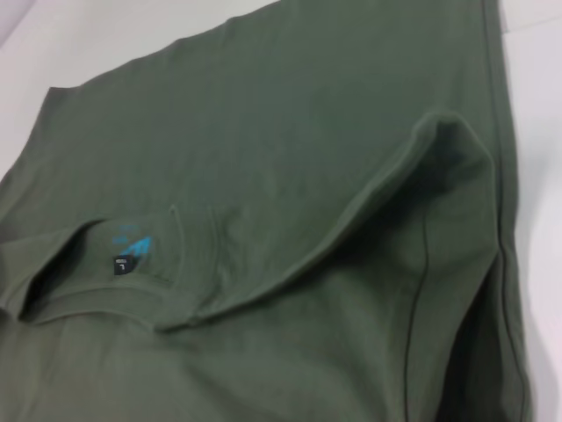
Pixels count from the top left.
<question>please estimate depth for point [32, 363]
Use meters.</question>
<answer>Around 0.372 m.</answer>
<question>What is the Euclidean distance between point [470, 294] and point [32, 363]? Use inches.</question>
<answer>Roughly 11.7 in.</answer>
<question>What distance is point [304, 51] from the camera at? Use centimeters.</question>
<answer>Close to 43.6 cm.</answer>
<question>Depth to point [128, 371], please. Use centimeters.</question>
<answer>Estimated at 31.7 cm.</answer>
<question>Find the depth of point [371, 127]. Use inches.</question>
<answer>The depth is 13.2 in.</answer>
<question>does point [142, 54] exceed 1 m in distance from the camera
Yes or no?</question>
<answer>no</answer>
